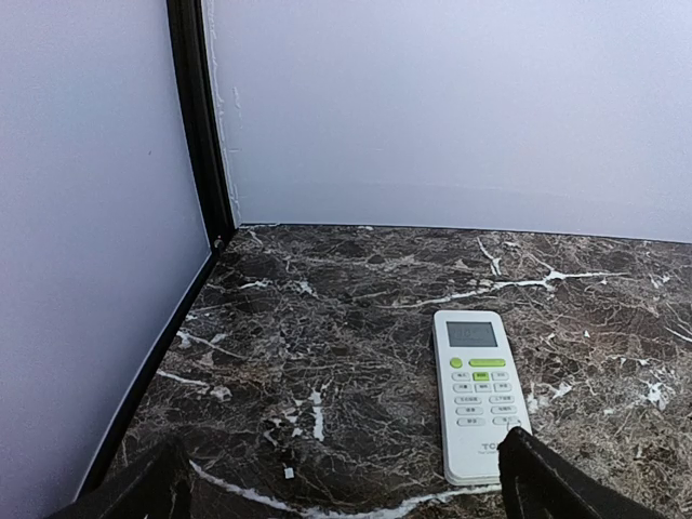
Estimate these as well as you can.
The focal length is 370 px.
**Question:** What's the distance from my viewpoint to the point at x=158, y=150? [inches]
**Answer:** 13.3 in

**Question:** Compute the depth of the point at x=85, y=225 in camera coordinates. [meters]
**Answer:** 0.236 m

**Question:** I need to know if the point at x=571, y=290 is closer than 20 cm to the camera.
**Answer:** No

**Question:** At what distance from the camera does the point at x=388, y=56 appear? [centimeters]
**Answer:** 35.0 cm

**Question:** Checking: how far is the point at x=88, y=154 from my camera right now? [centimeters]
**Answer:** 23.5 cm

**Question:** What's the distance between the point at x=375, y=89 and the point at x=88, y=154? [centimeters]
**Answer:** 29.0 cm

